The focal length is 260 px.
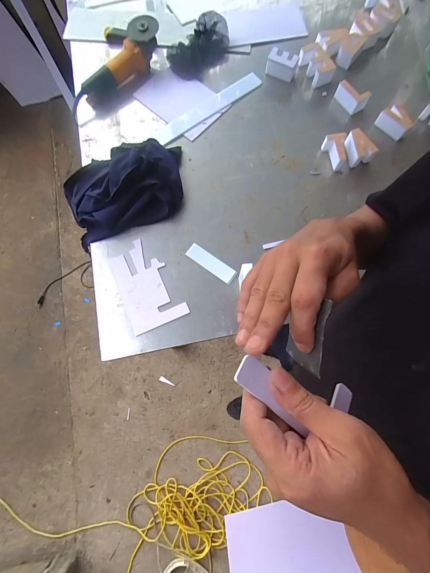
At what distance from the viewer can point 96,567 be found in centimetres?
118.5

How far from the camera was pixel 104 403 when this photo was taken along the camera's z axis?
1.34 m

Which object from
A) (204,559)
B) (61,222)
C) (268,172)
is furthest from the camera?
(61,222)

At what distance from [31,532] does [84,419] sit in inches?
20.55

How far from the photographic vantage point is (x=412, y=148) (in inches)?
30.54

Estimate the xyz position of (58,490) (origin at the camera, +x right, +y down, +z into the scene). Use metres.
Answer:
(-0.751, 0.978, 1.259)

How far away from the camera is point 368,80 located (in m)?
0.88

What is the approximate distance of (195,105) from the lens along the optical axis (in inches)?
32.51

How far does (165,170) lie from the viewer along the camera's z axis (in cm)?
69.1

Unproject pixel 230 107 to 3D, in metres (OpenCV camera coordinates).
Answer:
(0.048, -0.548, 0.807)

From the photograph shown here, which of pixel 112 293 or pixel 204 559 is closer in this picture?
pixel 112 293

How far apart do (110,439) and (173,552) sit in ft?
1.86

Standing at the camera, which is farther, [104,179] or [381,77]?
[381,77]

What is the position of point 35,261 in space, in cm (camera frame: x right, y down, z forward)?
(-107.9, -15.2, 158.1)

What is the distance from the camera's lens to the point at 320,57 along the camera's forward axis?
2.589 feet

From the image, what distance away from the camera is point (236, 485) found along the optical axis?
4.090 ft

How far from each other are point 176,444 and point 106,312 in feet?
3.16

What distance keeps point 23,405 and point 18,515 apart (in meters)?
0.49

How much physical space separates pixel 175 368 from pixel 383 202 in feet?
4.03

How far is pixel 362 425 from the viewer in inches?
6.94

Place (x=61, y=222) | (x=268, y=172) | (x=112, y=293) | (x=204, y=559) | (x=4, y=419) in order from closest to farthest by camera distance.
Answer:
(x=112, y=293), (x=268, y=172), (x=204, y=559), (x=4, y=419), (x=61, y=222)

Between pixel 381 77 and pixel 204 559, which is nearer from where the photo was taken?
pixel 381 77

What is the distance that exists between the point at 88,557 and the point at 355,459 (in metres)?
1.65
